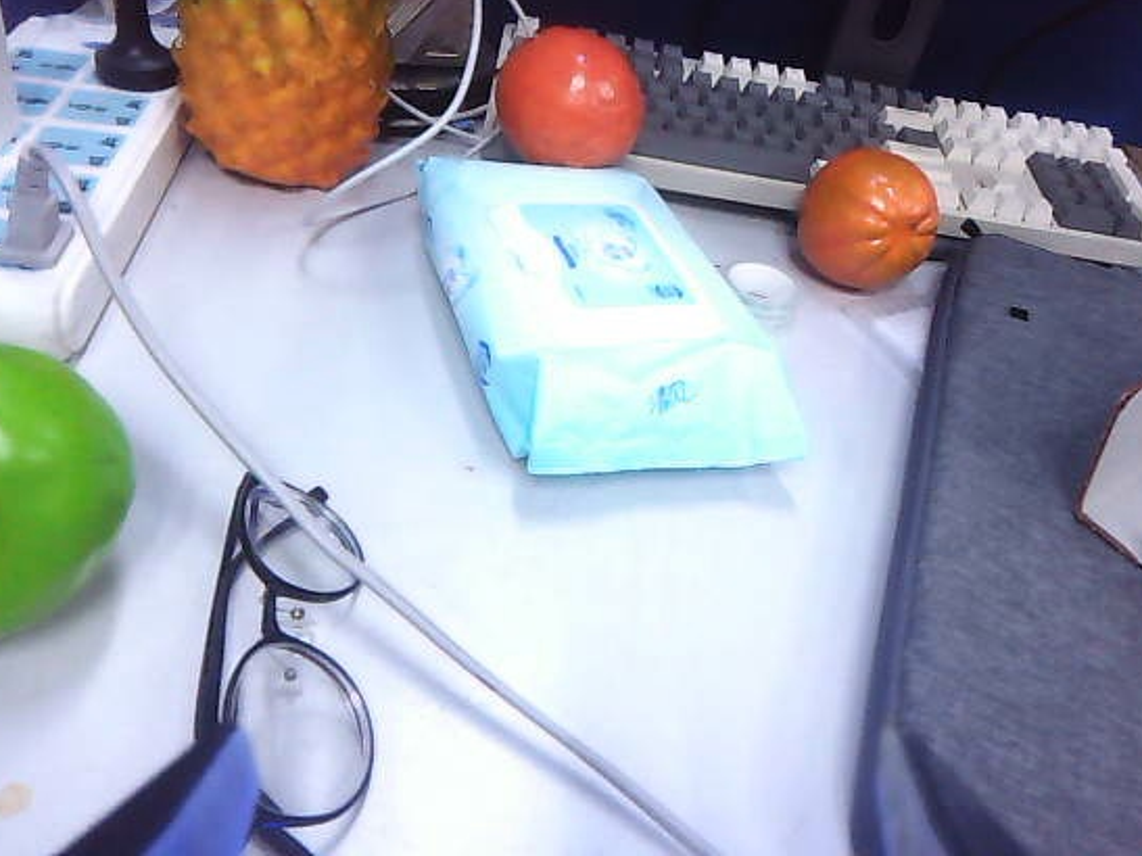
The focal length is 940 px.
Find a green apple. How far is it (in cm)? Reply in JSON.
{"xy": [34, 483], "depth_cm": 24.1}
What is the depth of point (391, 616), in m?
0.30
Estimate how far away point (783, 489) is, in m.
0.39
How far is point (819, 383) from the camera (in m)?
0.46
